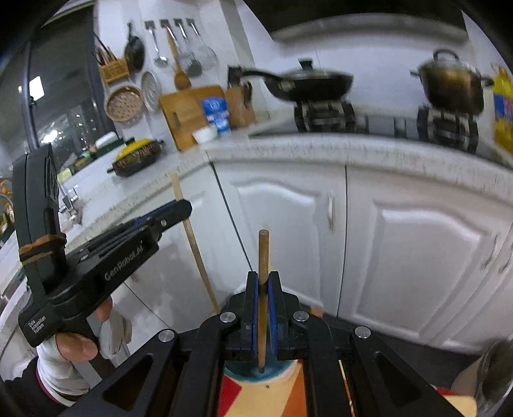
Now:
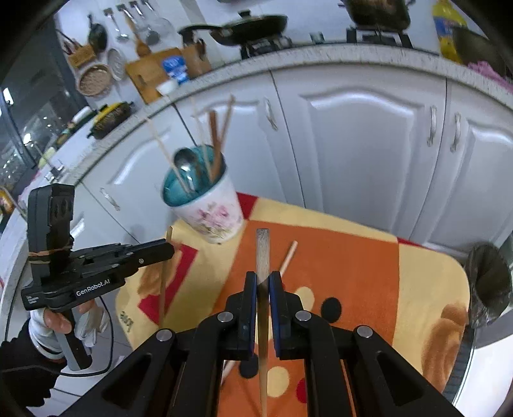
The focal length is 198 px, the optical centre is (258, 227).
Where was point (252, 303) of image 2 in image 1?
on the gripper
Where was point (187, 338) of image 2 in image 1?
on the gripper
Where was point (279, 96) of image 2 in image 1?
[347, 195]
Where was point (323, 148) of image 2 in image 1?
[379, 259]
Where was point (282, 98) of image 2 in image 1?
[351, 199]
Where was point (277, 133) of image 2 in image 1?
[333, 235]
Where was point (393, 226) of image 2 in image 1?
[422, 328]
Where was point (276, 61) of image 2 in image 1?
[360, 156]
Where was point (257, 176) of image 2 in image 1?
[295, 265]
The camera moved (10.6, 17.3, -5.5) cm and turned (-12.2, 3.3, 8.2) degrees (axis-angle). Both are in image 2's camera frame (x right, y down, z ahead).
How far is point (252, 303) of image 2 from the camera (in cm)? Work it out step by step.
Same point in image 1: it moves with the camera, so can't triangulate
Depth ≈ 8.9 cm
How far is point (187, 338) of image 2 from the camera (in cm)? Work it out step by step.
Same point in image 1: it moves with the camera, so can't triangulate
Depth ≈ 6.8 cm
